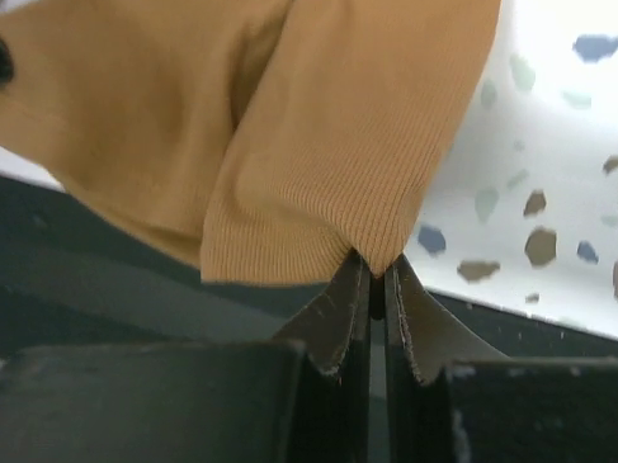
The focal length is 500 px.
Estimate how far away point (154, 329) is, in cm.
26.5
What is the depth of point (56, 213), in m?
0.252
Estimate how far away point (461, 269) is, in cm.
23.5
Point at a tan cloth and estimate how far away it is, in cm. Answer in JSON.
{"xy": [248, 66], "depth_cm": 20.5}
